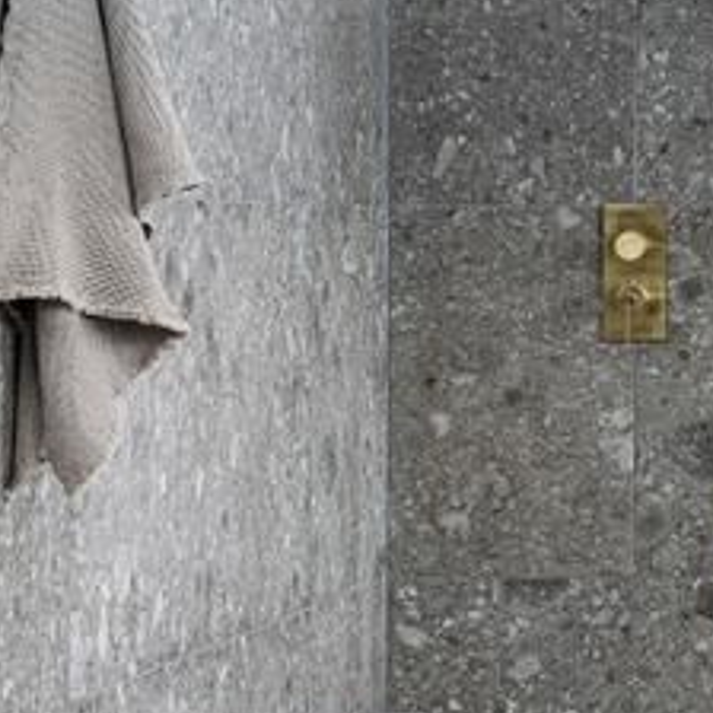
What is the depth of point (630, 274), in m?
5.301
